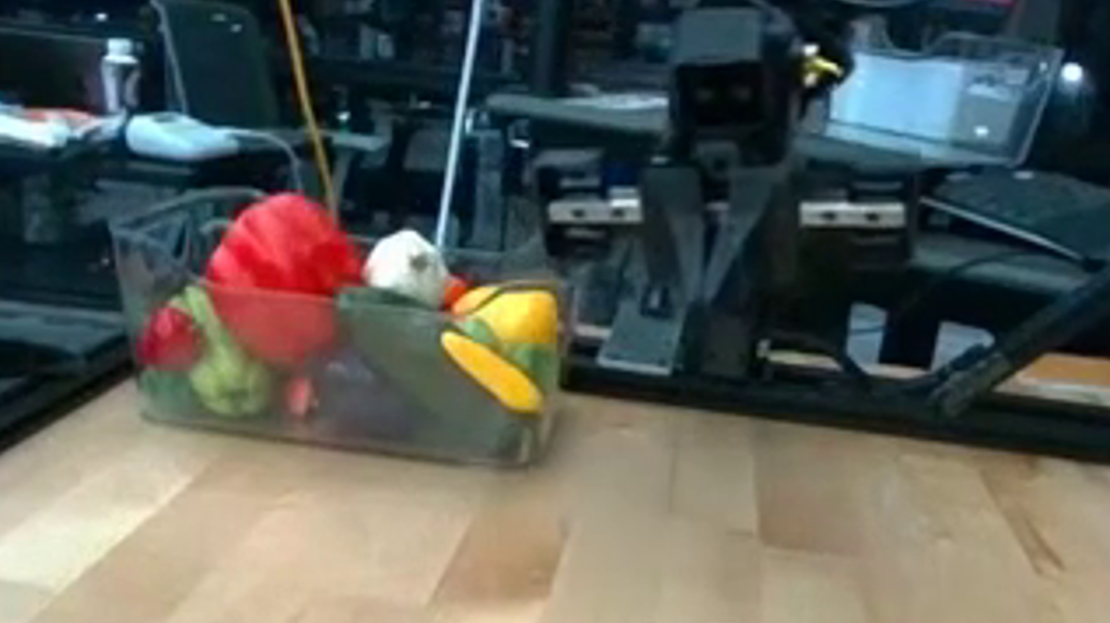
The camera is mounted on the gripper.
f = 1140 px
1. need width of the red toy pepper @ <285, 260>
[cm] Digits only.
8.4
2. Please report the distance between the lens and the red toy pepper @ <285, 260>. [cm] Digits only.
60.9
